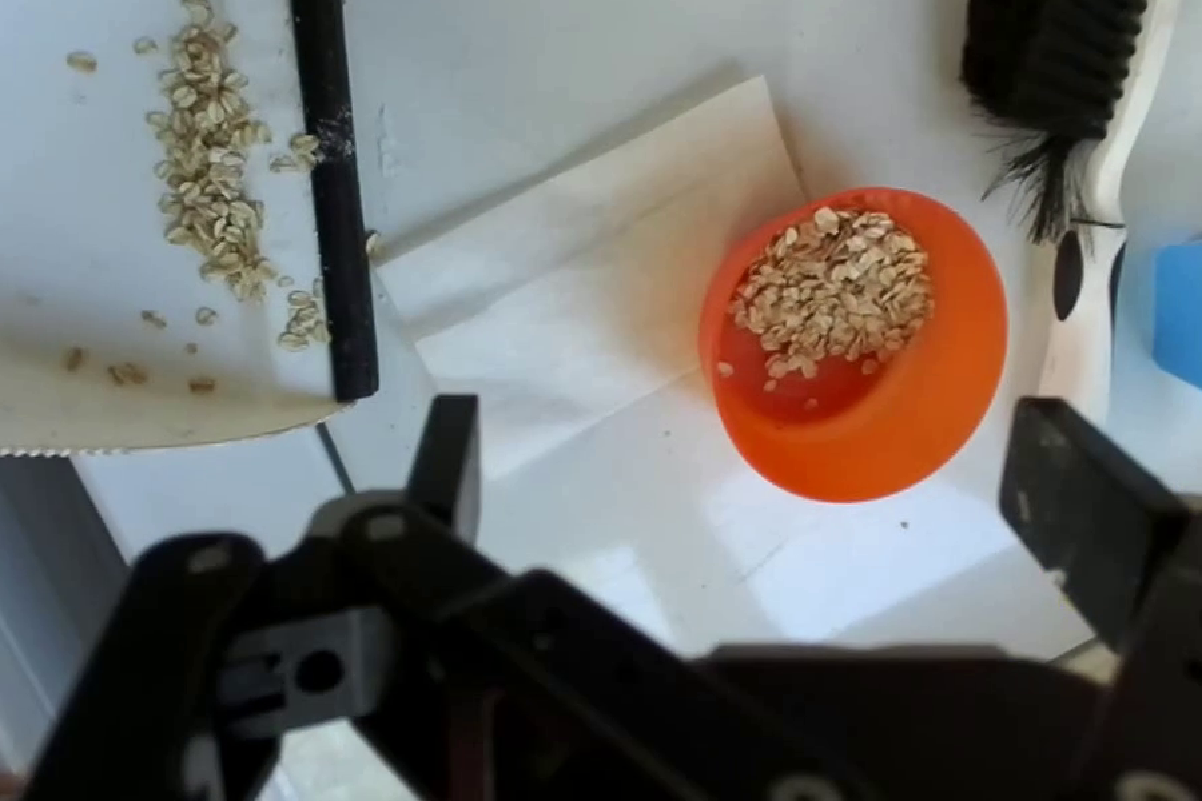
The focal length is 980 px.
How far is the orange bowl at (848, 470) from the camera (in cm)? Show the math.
Real size ≈ 12.1 cm
Edges: (808, 205), (910, 486)
Size in the image = √((910 - 808)² + (486 - 205)²) = 299 px
Depth = focal length × real size / size in the image = 980 × 12.1 / 299 = 39.7 cm
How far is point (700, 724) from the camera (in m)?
0.08
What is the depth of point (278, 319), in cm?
36.3
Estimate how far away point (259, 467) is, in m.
0.38
